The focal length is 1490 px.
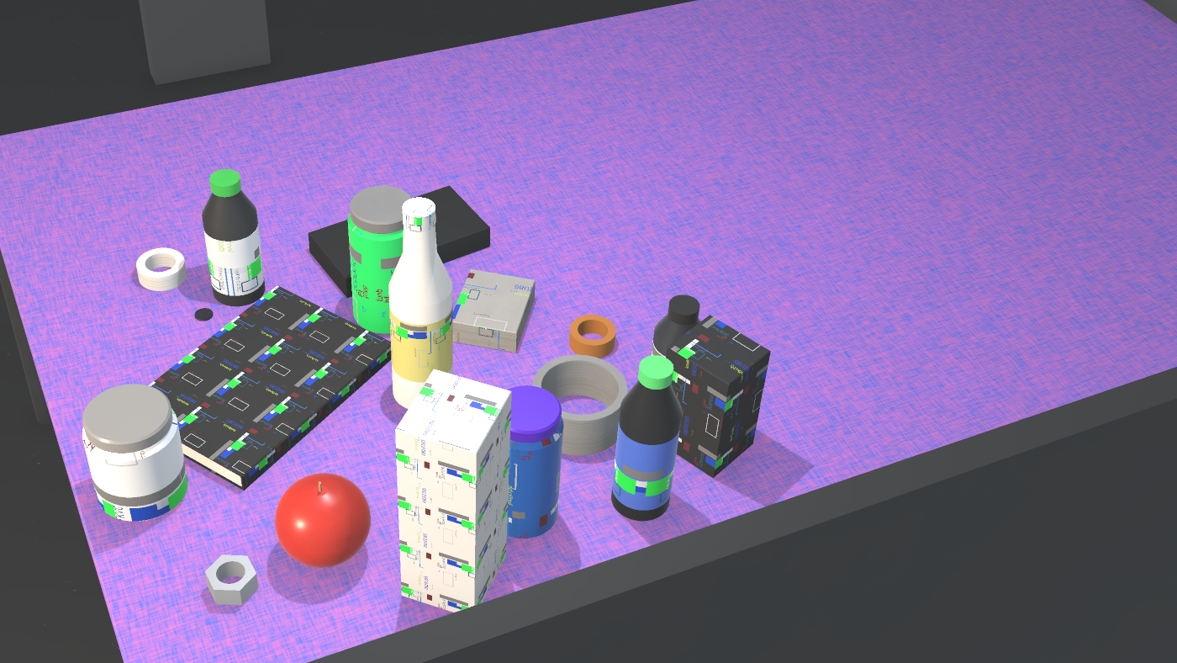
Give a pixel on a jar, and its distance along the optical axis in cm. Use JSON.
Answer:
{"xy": [134, 452], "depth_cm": 129.8}

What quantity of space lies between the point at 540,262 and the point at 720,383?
0.375 meters

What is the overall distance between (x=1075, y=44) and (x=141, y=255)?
51.51 inches

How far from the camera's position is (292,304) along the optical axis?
5.122ft

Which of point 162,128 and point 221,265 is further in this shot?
point 162,128

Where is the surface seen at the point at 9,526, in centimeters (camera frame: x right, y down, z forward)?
(-84.8, 28.5, 218.4)

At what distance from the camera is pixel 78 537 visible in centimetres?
217.6

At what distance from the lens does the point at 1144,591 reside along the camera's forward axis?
0.972m

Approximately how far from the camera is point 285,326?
60.41 inches

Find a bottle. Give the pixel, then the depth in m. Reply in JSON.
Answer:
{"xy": [646, 442], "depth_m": 1.322}

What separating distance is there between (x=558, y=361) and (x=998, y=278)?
1.801 ft

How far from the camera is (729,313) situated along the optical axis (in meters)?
1.621

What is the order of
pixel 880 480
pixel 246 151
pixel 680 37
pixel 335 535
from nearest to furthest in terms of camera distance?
pixel 880 480 < pixel 335 535 < pixel 246 151 < pixel 680 37

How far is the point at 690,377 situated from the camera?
1386 millimetres

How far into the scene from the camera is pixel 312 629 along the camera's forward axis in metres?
1.278

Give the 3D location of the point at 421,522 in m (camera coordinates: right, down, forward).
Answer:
(-0.138, 0.159, 1.235)

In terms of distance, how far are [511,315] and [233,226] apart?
297mm

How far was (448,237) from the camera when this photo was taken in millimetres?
1644

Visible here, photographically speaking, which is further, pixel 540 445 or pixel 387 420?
pixel 387 420
